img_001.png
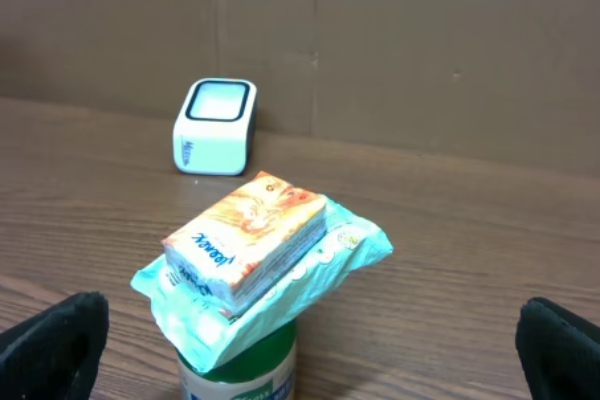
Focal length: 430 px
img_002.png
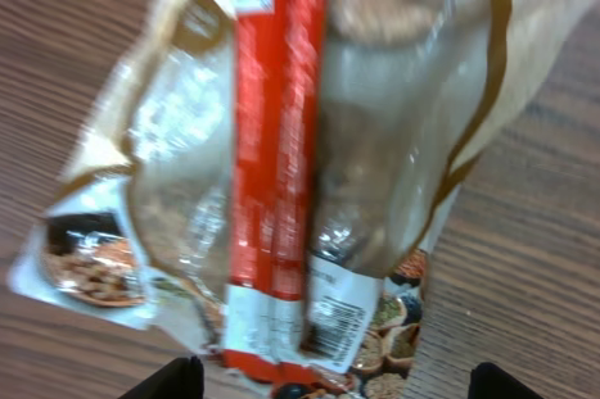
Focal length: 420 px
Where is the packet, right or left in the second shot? Right
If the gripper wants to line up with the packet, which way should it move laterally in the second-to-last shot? Left
